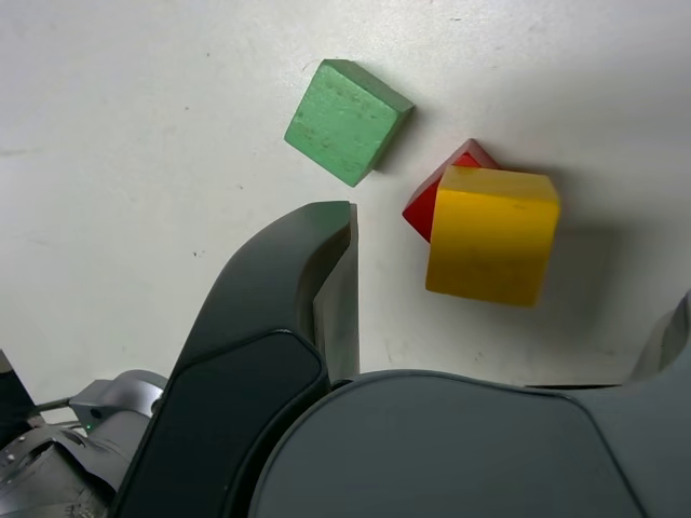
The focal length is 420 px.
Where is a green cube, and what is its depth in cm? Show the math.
Location: (346, 119)
Edges: (315, 161), (374, 76)
Apparent span = sqrt((374 - 315)^2 + (161 - 76)^2) = 103 px
True span: about 4.9 cm
Depth = focal length * true span / apparent span = 420 * 4.9 / 103 = 20.0 cm
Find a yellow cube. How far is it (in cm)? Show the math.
Location: (491, 232)
Edges: (432, 225), (552, 244)
Apparent span = sqrt((552 - 432)^2 + (244 - 225)^2) = 121 px
True span: about 3.9 cm
Depth = focal length * true span / apparent span = 420 * 3.9 / 121 = 13.5 cm
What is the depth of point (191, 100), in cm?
24.2
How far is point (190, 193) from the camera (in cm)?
27.0
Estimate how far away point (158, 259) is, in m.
0.303
